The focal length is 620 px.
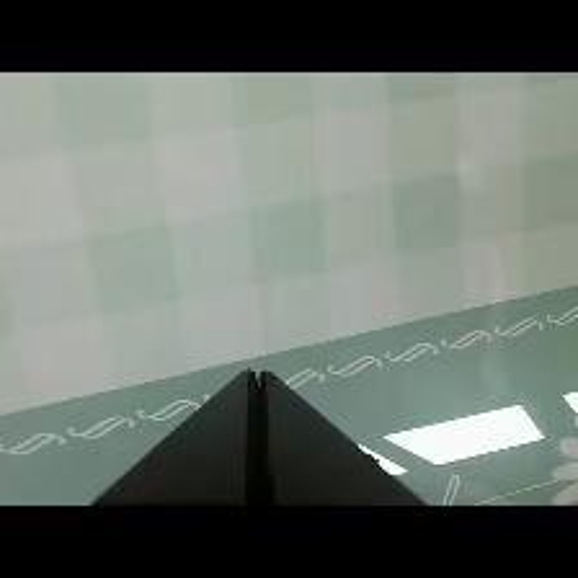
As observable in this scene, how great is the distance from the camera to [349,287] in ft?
1.08

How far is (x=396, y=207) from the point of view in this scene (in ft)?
1.06

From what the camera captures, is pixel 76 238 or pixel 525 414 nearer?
pixel 76 238

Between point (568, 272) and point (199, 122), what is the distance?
230 millimetres

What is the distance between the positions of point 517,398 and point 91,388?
9.82 inches

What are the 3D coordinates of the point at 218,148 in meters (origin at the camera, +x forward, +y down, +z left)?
(0.291, -0.071, 0.024)

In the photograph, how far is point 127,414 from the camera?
0.32 m

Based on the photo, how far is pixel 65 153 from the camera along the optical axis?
0.28 m

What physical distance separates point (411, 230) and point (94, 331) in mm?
170

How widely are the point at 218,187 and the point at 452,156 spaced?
12.5 centimetres

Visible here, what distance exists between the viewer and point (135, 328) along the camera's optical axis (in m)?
0.30

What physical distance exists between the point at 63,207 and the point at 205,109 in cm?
7.9

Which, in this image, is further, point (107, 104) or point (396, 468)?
point (396, 468)

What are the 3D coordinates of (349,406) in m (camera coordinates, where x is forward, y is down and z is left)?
(0.348, 0.060, -0.045)

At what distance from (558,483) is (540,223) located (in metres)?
0.18

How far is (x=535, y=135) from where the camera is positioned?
1.088 feet

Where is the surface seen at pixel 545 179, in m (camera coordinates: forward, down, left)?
(0.340, -0.066, -0.152)

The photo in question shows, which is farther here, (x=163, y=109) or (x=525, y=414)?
(x=525, y=414)

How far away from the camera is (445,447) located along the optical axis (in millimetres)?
373

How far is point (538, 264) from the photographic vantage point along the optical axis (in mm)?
354

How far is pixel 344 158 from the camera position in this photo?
0.31 metres
